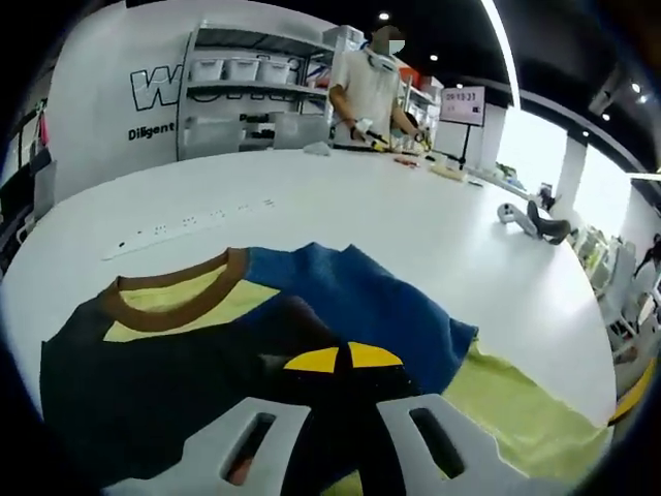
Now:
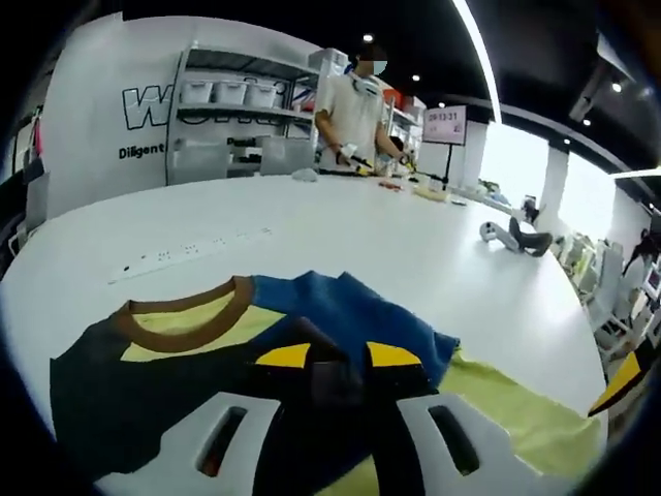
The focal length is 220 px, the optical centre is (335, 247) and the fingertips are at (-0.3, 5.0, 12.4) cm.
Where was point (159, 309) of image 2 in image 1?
[146, 285]
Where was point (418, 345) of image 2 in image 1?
[430, 332]
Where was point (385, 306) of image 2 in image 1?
[393, 284]
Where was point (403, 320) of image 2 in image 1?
[413, 301]
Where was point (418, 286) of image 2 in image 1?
[431, 266]
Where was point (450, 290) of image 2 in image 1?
[463, 273]
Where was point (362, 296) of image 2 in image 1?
[368, 271]
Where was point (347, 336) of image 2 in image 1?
[345, 315]
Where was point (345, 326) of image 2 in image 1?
[345, 303]
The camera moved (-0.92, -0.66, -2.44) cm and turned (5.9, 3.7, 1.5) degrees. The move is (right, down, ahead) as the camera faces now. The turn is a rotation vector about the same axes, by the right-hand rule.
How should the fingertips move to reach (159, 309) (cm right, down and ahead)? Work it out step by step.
In image 1: (146, 285)
Lens distortion: too large to triangulate
Depth by eye: about 14.4 cm
Right of the camera: about -15.8 cm
Down from the camera: about 5.6 cm
From the fingertips = (right, down, depth) - fingertips = (-15.8, 5.6, 14.4) - (-0.3, 5.0, 12.4) = (-15.5, 0.6, 2.0) cm
If I closed now, would that point be between the fingertips? no
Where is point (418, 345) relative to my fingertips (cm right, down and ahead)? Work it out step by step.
In image 1: (430, 332)
Lens distortion: too large to triangulate
Depth by eye: about 14.5 cm
Right of the camera: about 6.2 cm
Down from the camera: about 7.4 cm
From the fingertips = (right, down, depth) - fingertips = (6.2, 7.4, 14.5) - (-0.3, 5.0, 12.4) = (6.5, 2.4, 2.1) cm
If I closed now, would that point be between the fingertips? no
